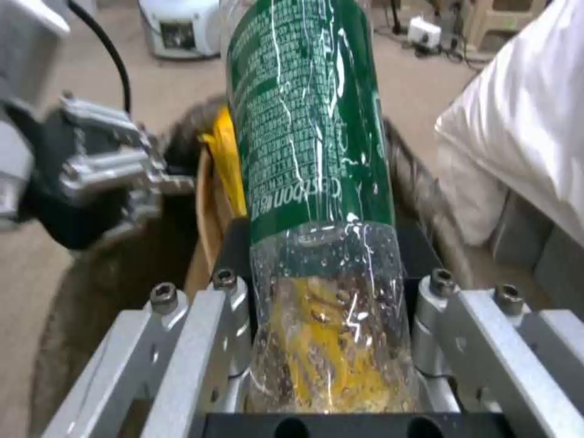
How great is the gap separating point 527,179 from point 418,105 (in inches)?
29.31

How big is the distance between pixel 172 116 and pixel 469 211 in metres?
1.094

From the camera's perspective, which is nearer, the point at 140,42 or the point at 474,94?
the point at 474,94

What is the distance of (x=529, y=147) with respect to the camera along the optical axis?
0.534m

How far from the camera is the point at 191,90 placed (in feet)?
4.440

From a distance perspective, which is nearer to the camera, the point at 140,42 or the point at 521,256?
the point at 521,256

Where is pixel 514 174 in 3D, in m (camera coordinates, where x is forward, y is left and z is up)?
(0.583, -0.443, 0.066)

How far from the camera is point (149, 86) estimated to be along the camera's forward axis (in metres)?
1.388

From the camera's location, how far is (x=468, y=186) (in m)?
0.717

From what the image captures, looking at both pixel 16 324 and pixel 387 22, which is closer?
pixel 16 324

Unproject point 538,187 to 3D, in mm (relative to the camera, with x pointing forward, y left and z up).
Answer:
(544, -458, 44)

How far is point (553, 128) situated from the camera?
1.660 feet

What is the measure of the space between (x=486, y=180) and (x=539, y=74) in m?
0.200

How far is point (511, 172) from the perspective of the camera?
587mm

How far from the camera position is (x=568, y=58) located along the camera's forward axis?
48.7 centimetres

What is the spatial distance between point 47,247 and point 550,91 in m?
1.169

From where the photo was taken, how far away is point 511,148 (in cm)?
56.6
